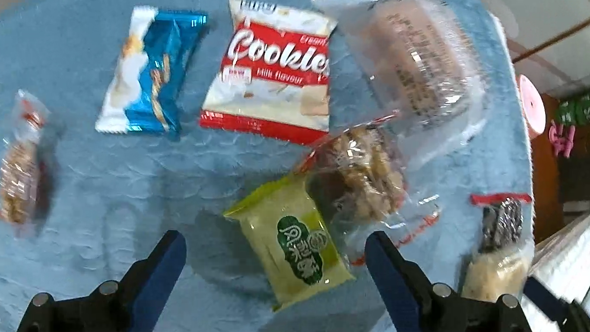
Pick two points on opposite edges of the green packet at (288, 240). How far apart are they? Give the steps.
True size ≈ 3.6 cm
Edges: (258, 256), (324, 223)
Size in the image = √((324 - 258)² + (256 - 223)²) = 74 px
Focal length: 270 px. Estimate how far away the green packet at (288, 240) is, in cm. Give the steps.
Distance = focal length × true size / size in the image = 270 × 3.6 / 74 = 13.1 cm
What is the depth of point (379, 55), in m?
0.135
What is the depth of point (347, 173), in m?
0.118
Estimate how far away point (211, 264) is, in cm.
13.2
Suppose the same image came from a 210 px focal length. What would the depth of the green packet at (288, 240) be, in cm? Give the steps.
Distance = focal length × true size / size in the image = 210 × 3.6 / 74 = 10.2 cm
